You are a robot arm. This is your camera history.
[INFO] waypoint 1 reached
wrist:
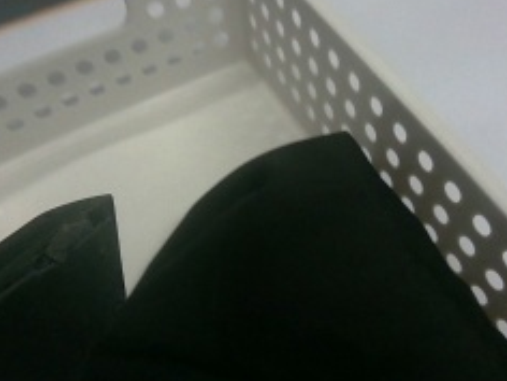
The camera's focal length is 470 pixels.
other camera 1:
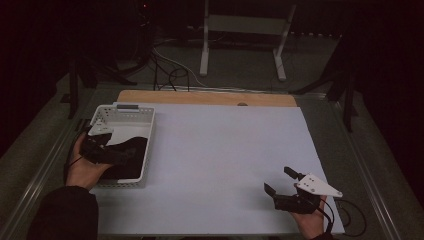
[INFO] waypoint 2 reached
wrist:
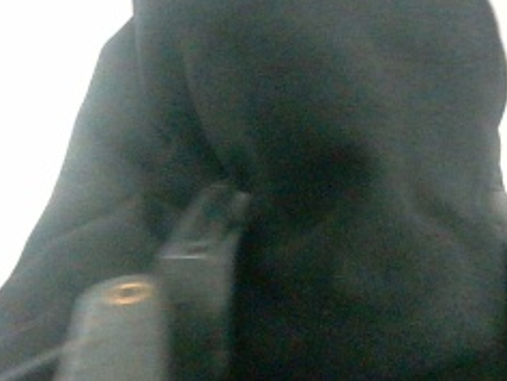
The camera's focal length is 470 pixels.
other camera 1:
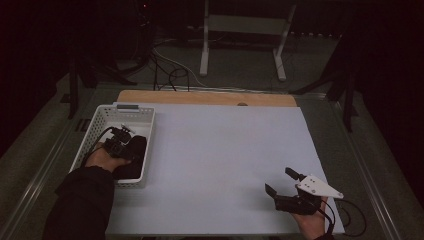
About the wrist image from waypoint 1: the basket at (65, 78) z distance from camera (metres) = 0.247
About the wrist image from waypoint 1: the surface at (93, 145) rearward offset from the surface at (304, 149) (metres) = 0.080
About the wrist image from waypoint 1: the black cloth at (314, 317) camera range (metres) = 0.144
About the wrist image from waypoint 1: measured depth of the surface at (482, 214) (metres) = 0.144
